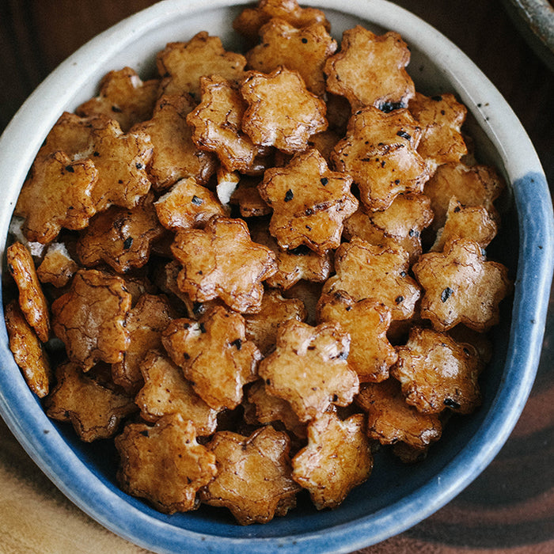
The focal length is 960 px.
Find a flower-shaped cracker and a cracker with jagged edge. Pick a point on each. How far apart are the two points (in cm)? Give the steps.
Flower-shaped cracker: pixel (223, 263), depth ≈ 27.5 cm
Cracker with jagged edge: pixel (214, 355), depth ≈ 27.2 cm
Offset in the image plane ≈ 2.6 cm
Depth offset = 27.5 - 27.2 = 0.3 cm
Total distance = √(offset in the image plane² + depth offset²) = √(2.6² + 0.3²) = 2.6 cm
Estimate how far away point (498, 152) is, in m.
0.292
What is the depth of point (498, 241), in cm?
29.9
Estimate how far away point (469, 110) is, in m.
0.296
